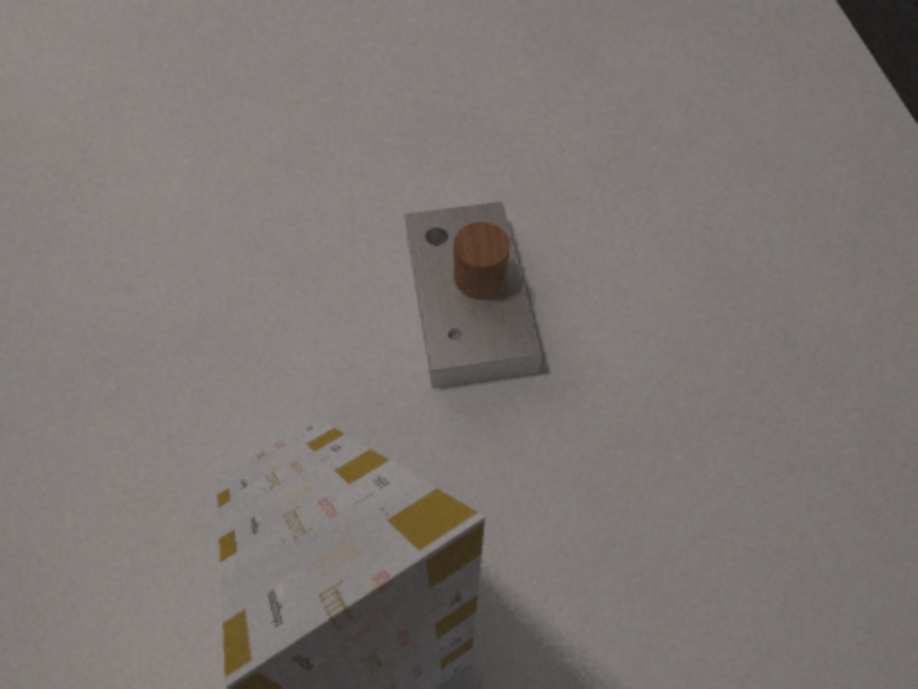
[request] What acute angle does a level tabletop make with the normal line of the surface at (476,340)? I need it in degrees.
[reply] 90
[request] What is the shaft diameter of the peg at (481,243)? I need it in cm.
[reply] 2
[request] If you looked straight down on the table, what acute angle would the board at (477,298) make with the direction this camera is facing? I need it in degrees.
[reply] 9
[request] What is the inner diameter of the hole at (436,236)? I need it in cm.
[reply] 1
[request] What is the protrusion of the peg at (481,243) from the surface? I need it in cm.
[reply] 2
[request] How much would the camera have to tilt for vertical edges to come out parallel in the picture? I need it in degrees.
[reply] 59
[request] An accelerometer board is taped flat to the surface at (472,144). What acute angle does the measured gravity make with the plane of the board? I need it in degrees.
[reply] 90
